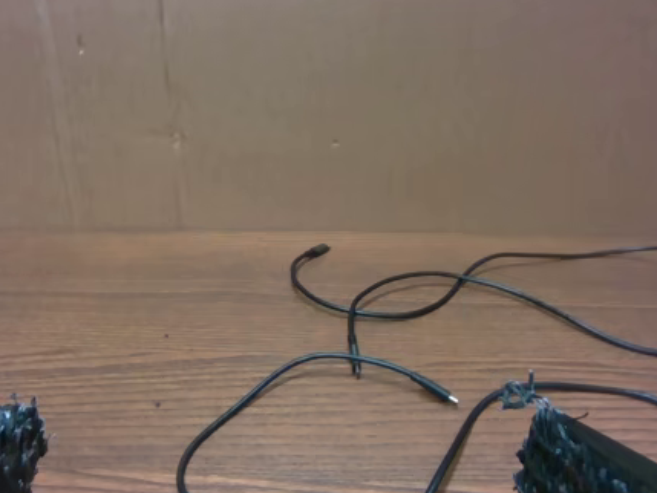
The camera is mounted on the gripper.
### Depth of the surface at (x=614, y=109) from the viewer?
58 cm

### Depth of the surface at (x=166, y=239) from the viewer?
61 cm

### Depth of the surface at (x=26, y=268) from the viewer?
53 cm

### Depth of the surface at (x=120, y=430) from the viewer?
32 cm

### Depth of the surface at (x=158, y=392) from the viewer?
36 cm

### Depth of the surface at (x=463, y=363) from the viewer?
41 cm

